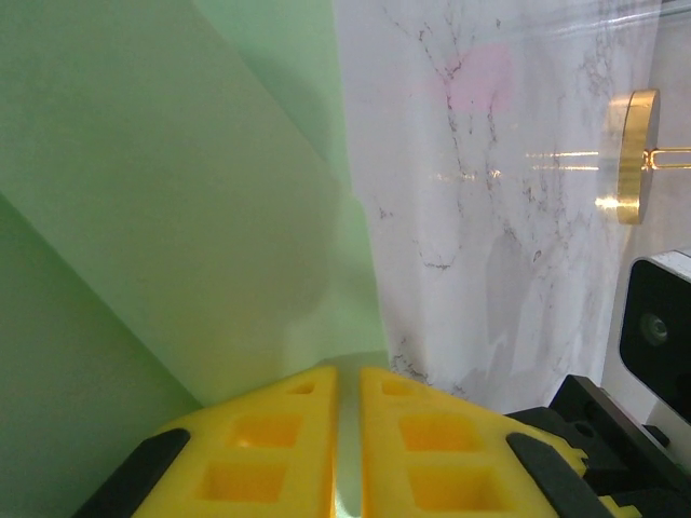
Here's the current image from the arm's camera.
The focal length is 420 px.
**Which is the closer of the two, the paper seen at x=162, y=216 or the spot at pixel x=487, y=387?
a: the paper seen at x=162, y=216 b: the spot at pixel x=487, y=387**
a

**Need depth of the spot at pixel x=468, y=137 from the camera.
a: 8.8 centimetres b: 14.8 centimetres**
b

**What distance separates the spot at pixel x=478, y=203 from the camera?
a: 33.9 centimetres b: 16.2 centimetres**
b

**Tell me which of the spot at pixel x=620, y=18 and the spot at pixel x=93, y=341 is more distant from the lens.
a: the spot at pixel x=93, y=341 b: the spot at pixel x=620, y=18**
b

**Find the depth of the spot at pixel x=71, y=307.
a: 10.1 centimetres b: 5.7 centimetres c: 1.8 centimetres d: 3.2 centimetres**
b

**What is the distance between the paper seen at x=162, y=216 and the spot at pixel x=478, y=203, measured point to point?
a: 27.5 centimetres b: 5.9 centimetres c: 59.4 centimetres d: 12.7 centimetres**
d

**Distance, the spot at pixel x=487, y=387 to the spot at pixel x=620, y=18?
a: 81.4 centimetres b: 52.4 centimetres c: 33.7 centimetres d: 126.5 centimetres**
c

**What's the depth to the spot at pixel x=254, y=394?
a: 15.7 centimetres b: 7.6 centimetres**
b

